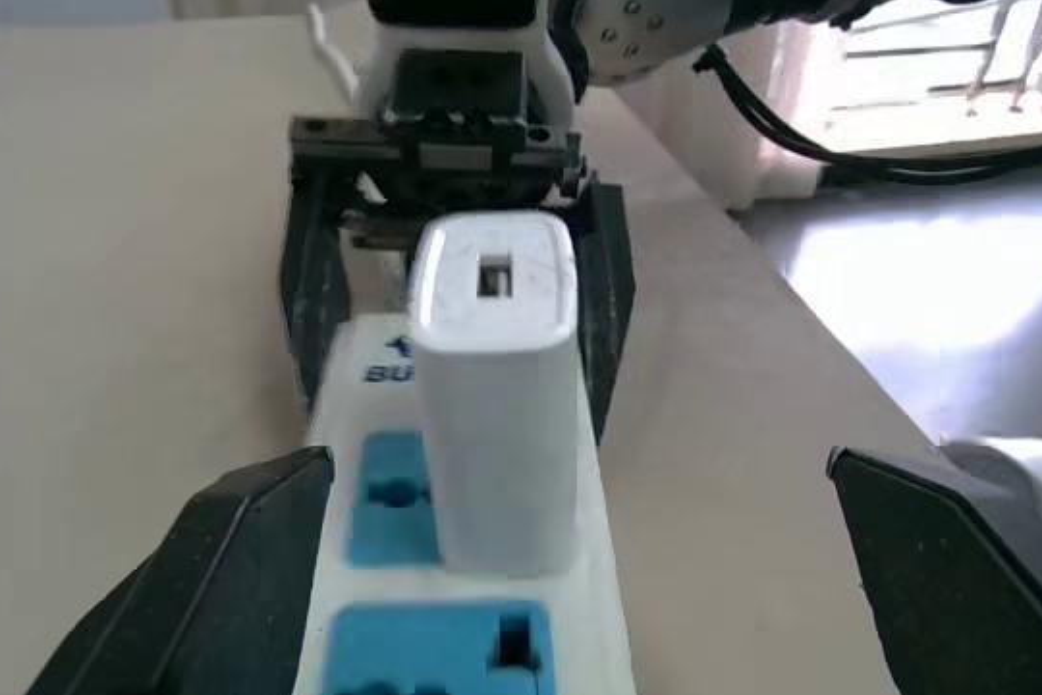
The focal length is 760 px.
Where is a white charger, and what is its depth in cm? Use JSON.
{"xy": [493, 317], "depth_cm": 11.1}
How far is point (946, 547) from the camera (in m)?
0.077
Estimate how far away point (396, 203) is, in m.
0.210
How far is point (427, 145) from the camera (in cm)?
18.9
